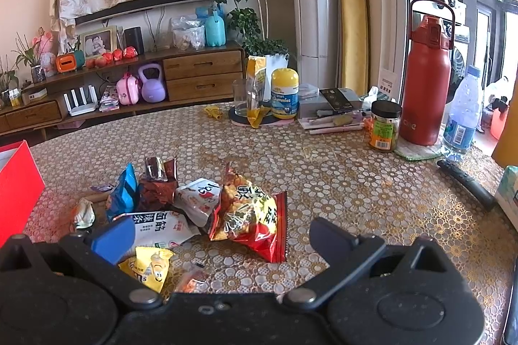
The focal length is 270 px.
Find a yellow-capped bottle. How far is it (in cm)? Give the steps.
Position in the image: (284, 78)
Edge pixels: (271, 93), (298, 93)
Size in pixels = 298 - 271 = 27 px
Real size ≈ 5.9 cm
Depth = focal length · real size / size in pixels = 270 · 5.9 / 27 = 59.0 cm
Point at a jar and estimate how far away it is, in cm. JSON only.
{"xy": [387, 112], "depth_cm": 40.9}
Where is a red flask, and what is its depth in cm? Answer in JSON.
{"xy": [429, 67], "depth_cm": 38.0}
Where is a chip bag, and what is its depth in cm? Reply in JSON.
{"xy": [248, 217], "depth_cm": 27.4}
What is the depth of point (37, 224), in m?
0.36
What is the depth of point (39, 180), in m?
0.43
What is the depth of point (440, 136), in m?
0.46
